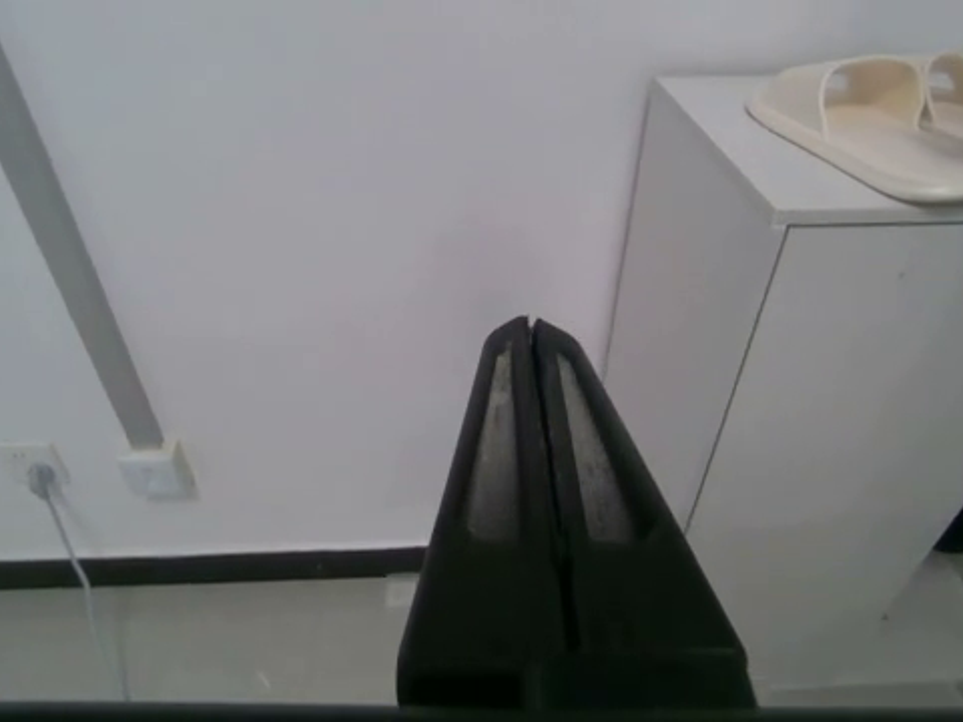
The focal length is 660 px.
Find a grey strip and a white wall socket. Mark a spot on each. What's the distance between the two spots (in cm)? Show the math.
Grey strip: at (81, 291), depth ≈ 67.6 cm
White wall socket: at (155, 470), depth ≈ 84.1 cm
Gap in the image plane ≈ 21.0 cm
Depth gap = 84.1 - 67.6 = 16.5 cm
Total distance = √(gap in the image plane² + depth gap²) = √(21.0² + 16.5²) = 26.7 cm
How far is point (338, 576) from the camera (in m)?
1.039
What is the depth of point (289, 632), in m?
0.986
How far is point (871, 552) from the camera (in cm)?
60.3
